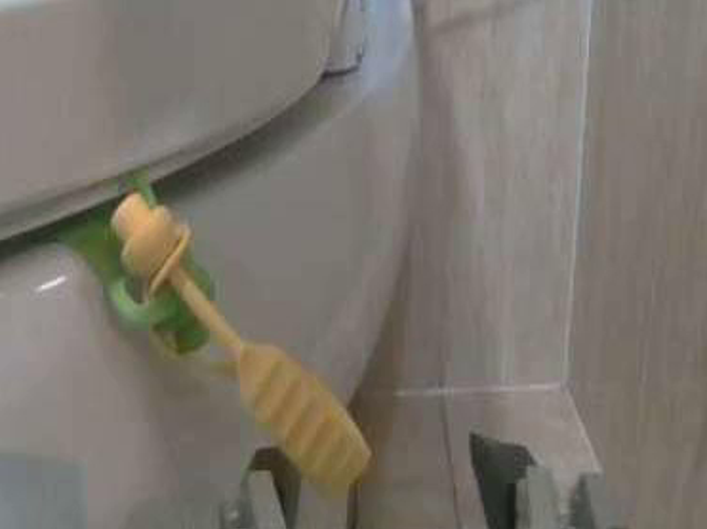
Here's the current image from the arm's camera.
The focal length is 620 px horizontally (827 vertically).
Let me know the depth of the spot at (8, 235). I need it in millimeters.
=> 170 mm
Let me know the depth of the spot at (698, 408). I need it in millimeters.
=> 523 mm
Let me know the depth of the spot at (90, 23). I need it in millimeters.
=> 173 mm
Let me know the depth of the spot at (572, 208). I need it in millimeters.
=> 814 mm
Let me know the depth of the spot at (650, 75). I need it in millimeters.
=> 615 mm
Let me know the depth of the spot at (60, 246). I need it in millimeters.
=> 184 mm
